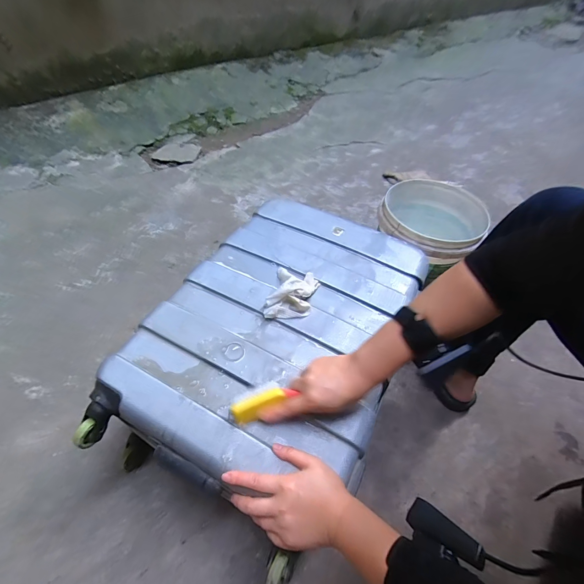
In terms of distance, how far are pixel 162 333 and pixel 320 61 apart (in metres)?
1.976

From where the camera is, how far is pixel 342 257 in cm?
66.2

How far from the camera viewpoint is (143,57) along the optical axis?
1.402 meters

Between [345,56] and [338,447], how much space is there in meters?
2.227

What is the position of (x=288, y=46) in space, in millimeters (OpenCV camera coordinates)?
(-22, -1401, 1782)

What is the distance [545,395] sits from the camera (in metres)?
0.752

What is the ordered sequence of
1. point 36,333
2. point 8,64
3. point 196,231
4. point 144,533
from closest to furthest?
point 144,533 → point 36,333 → point 196,231 → point 8,64

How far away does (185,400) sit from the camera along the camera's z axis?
1.487 feet

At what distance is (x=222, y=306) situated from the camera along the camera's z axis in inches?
22.24

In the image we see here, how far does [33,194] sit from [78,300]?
1.964 ft

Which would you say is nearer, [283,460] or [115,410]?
[283,460]

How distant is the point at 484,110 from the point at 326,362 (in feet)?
6.322

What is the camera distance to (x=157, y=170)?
1.279 m

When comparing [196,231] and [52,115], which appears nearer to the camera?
[196,231]

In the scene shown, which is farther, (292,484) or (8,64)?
(8,64)

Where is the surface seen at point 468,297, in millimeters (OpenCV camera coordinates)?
(202, 7, 357)

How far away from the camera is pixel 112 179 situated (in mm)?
1202

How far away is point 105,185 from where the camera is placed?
1.181 m

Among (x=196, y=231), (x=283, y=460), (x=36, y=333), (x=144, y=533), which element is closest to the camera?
(x=283, y=460)

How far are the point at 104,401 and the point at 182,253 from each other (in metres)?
0.614

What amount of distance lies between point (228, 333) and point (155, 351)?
12.0 cm

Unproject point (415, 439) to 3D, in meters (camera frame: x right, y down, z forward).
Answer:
(0.269, 0.322, 0.683)

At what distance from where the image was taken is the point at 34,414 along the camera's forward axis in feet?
2.217
